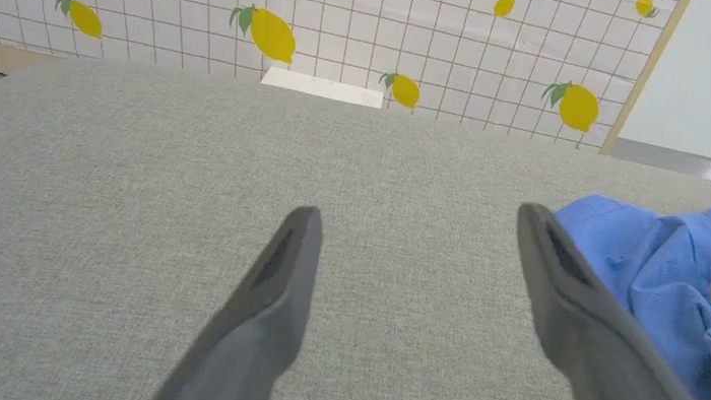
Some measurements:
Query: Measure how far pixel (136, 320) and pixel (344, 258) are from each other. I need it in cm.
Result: approx. 10.2 centimetres
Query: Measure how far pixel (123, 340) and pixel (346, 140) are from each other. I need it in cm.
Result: approx. 20.3 centimetres
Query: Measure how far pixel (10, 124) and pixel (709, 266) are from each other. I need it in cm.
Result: approx. 43.0 centimetres
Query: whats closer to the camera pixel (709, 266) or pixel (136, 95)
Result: pixel (709, 266)
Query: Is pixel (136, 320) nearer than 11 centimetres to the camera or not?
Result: no
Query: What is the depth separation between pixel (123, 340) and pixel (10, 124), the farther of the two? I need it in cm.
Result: approx. 11.4 centimetres
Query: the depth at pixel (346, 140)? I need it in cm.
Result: approx. 36.5 centimetres
